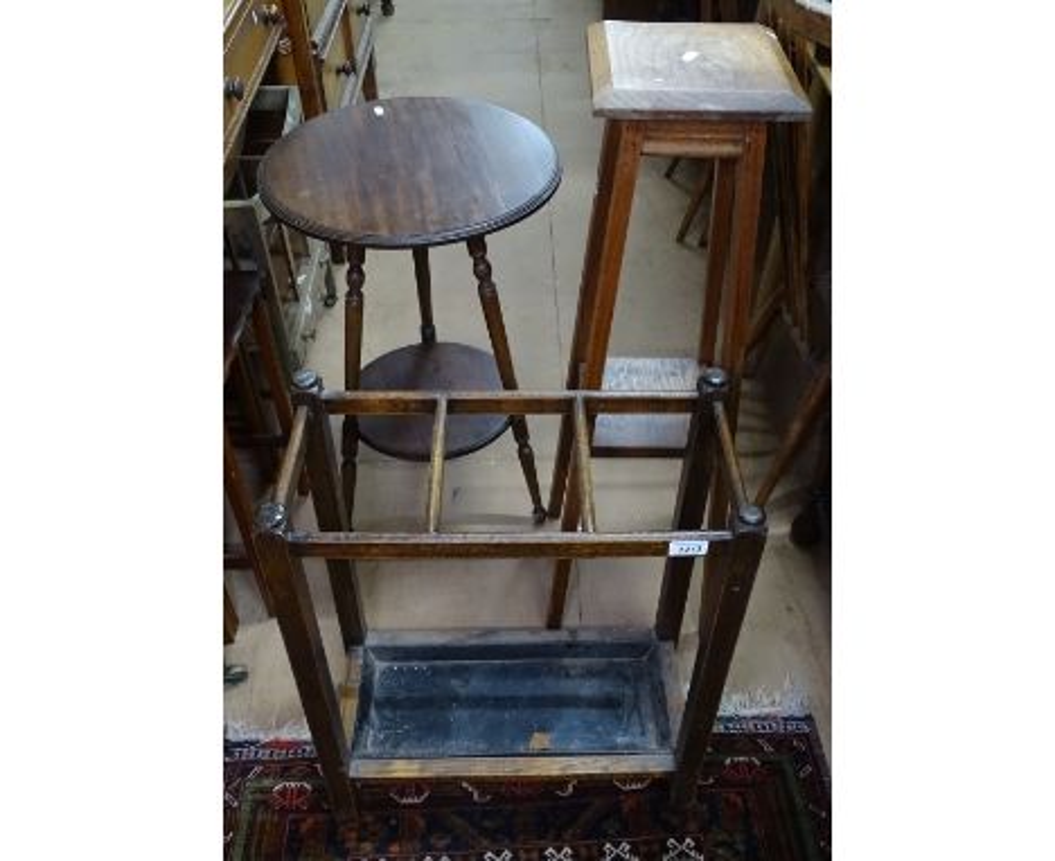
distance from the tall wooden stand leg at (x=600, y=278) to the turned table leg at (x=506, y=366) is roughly 0.42 m
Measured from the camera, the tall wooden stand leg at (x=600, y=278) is 2.15 m away.
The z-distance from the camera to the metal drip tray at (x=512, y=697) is 2.29 m.
